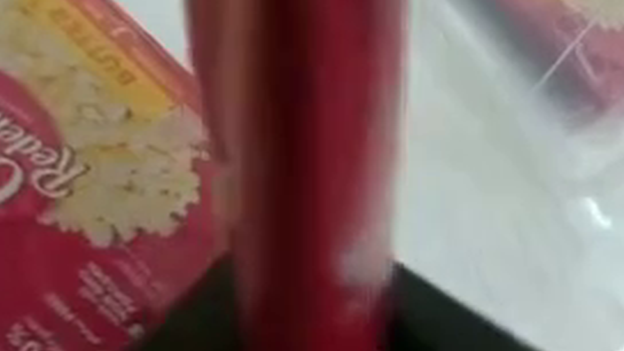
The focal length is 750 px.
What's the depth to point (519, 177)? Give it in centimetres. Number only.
27.3

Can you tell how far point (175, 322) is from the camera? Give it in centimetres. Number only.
7.9

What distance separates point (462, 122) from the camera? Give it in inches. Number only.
10.9

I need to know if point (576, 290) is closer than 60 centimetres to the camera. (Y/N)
Y

